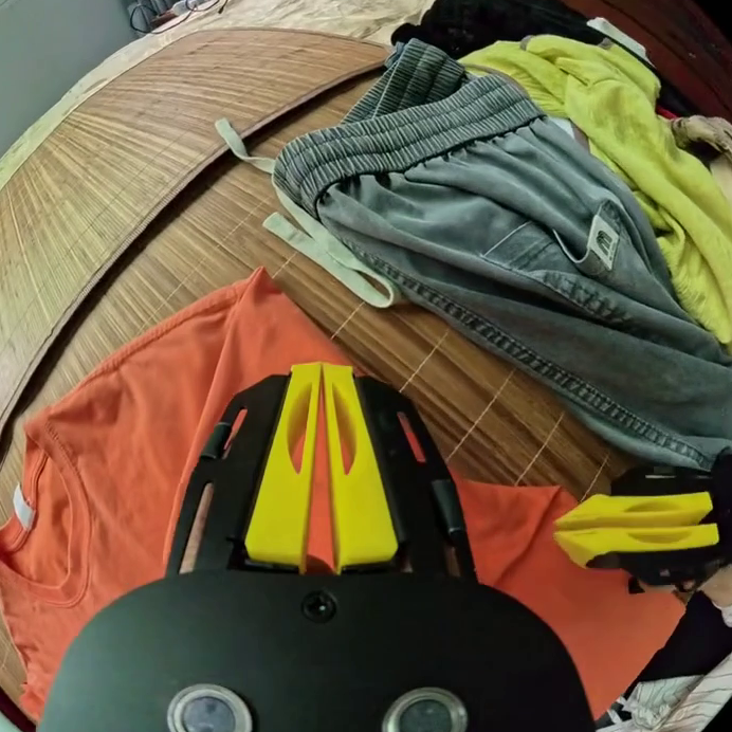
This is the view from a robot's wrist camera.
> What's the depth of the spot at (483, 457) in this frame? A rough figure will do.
19 cm
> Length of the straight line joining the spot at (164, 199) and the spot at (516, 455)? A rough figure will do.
37 cm
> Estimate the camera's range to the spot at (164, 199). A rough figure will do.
22 cm
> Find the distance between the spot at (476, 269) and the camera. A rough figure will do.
15 cm
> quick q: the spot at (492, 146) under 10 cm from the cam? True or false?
false
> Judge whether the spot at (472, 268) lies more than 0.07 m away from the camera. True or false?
true
